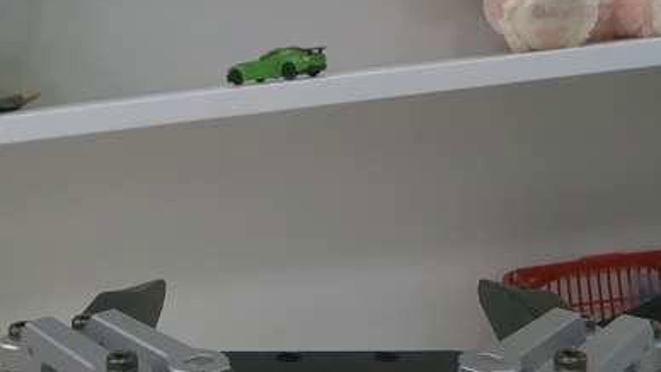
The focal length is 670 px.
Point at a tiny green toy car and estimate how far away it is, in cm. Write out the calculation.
Location: (283, 62)
Edge pixels: (231, 69), (326, 59)
Apparent size = √((326 − 231)² + (69 − 59)²) = 96 px
True size ≈ 7.6 cm
Distance from the camera = focal length × true size / apparent size = 670 × 7.6 / 96 = 53.0 cm
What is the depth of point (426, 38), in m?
0.687
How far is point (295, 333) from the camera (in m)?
0.716
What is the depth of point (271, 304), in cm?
71.2
